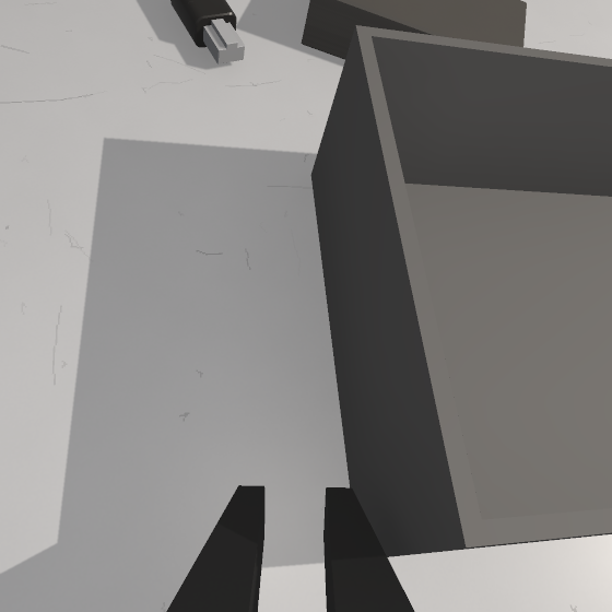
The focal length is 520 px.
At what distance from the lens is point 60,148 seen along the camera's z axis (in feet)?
0.589

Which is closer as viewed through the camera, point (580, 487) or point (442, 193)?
point (580, 487)

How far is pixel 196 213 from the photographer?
178mm

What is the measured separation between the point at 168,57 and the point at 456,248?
139 millimetres

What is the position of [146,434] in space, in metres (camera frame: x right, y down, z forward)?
(-0.044, 0.035, 0.141)

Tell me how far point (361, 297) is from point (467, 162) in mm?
88

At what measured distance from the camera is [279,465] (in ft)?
0.473

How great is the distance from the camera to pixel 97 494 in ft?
0.433

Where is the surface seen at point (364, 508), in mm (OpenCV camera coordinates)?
(15, 52, 133)

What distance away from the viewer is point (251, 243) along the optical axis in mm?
177

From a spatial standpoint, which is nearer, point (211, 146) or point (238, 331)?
point (238, 331)

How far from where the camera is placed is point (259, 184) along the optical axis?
190 millimetres

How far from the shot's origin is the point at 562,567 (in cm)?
14.7

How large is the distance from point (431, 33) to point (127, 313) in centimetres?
16.5

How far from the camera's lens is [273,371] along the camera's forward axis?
157 mm

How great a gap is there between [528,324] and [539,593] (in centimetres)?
8.4

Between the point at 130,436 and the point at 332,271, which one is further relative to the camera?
the point at 332,271
